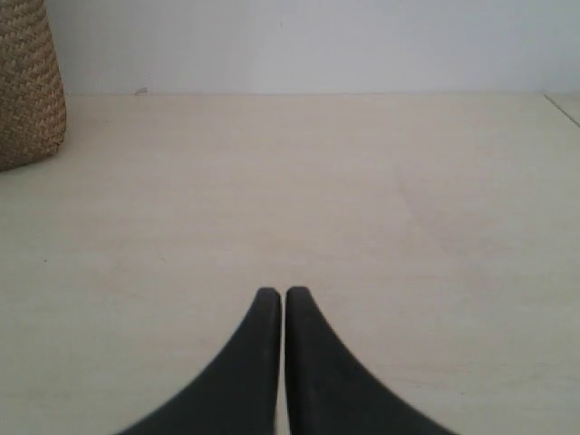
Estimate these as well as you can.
Operator: Is pixel (x=239, y=265) at a shallower depth than pixel (x=569, y=170)?
Robot: Yes.
Operator: Quick one: depth of pixel (x=265, y=384)?
Robot: 72 mm.
Operator: Tell me the distance from the camera to pixel (x=74, y=29).
Robot: 621 mm.
Operator: Pixel (x=38, y=111): more than 200 mm from the lens or not?
Robot: Yes.
Operator: Say the depth of pixel (x=513, y=318).
Robot: 327 mm.
Operator: need distance pixel (x=265, y=384) to pixel (x=210, y=183)
Robot: 419 mm.
